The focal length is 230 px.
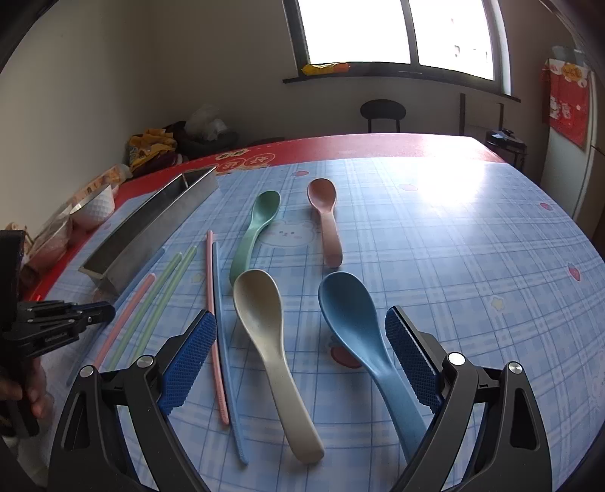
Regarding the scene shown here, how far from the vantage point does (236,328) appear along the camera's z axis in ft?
0.565

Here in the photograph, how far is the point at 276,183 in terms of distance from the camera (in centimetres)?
36.8

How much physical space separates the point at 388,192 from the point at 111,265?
35.8 centimetres

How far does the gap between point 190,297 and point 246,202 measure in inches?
6.88

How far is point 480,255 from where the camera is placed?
181mm

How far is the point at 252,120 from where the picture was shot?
1169 millimetres

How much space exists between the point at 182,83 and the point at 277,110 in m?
0.637

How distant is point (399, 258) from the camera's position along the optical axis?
200mm

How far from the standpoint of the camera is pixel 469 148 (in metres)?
0.416

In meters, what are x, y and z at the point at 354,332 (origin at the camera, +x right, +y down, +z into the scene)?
(0.036, 0.053, 0.144)

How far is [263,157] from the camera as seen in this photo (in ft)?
1.646

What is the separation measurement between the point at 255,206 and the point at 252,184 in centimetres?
11.6

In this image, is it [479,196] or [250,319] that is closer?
[250,319]

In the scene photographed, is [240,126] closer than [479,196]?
No

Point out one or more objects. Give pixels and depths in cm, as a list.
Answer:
- dark chair (382, 112): 99.4 cm
- pink spoon (325, 216): 23.4 cm
- beige spoon (265, 341): 14.6 cm
- blue checked mat (473, 246): 19.1 cm
- blue spoon (356, 333): 14.3 cm
- green spoon (253, 231): 23.8 cm

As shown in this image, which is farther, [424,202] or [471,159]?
[471,159]

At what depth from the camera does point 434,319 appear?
147 millimetres

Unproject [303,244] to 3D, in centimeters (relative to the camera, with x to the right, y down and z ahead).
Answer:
(0.5, -0.8, 23.9)
